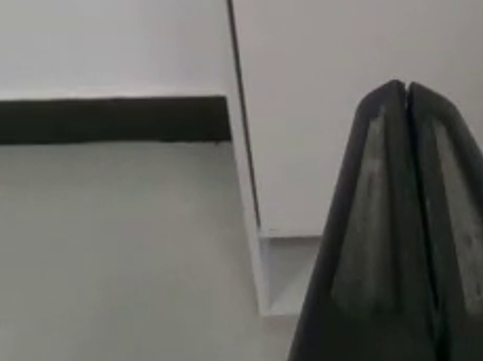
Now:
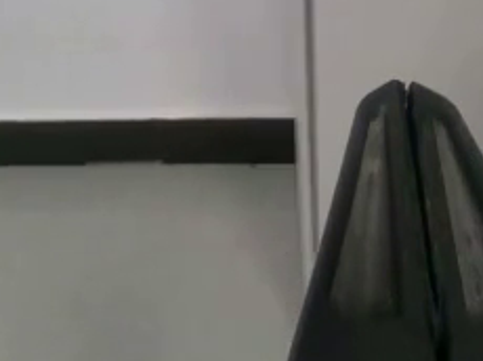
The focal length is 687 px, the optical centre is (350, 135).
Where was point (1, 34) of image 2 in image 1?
out of view
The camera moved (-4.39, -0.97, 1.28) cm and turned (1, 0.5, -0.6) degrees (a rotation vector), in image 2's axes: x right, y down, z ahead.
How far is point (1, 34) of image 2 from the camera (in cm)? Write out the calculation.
Match in image 1: out of view, so can't triangulate
Estimated depth ≈ 51.1 cm
